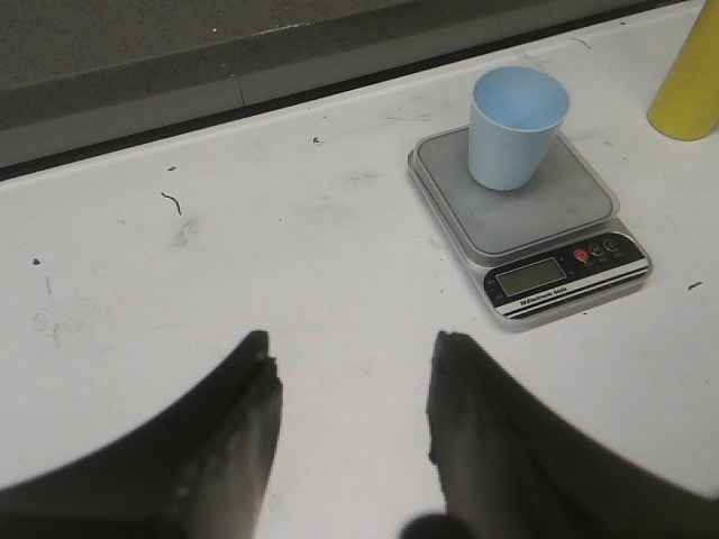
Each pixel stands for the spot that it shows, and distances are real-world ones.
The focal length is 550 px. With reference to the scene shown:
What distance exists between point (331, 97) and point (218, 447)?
0.57 m

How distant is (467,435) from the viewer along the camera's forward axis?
0.10 m

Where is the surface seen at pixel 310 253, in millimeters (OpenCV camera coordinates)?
(-44, 8, 491)

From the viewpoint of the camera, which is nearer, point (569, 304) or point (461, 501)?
point (461, 501)

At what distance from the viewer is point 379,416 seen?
0.40 meters

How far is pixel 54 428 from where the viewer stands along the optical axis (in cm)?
40.0

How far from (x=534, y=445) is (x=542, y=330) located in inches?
15.15

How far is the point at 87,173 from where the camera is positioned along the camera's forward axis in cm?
54.7

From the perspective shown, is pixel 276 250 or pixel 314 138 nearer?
pixel 276 250

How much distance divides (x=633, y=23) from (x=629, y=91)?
0.14 m

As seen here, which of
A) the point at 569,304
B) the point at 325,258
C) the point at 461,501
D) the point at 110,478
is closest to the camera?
the point at 110,478

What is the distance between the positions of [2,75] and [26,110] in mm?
33

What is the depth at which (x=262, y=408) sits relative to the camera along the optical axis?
104mm

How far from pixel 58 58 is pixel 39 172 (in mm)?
117

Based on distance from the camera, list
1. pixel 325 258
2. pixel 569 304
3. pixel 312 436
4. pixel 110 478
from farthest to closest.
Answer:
1. pixel 325 258
2. pixel 569 304
3. pixel 312 436
4. pixel 110 478

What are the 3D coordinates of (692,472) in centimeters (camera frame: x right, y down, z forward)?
(22.7, 15.6, 37.9)

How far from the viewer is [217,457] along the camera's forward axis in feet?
0.25

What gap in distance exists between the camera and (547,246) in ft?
1.52

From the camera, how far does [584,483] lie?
7.0cm

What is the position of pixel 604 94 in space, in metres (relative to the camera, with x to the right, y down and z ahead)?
(0.270, -0.165, 0.613)

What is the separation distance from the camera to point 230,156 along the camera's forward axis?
1.837 feet

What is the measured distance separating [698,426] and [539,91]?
0.28m

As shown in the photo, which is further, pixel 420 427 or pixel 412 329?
pixel 412 329
